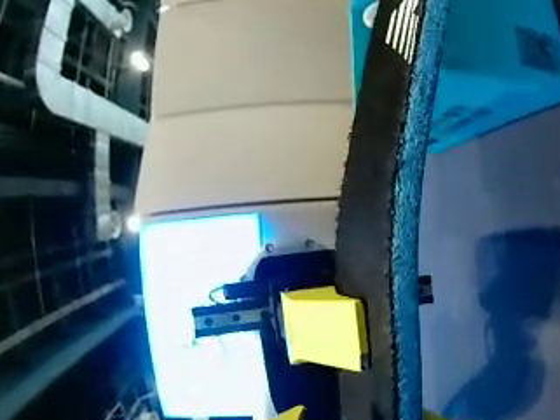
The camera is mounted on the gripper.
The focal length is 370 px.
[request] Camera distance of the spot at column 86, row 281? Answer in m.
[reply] 5.231 meters
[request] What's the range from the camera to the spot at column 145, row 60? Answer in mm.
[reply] 5636 millimeters
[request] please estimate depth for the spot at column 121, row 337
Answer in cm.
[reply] 575.6 centimeters
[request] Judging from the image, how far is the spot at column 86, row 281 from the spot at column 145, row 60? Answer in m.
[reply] 3.660 meters
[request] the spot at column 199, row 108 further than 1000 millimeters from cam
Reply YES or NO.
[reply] YES
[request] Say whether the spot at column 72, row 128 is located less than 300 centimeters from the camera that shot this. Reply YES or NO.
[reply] NO
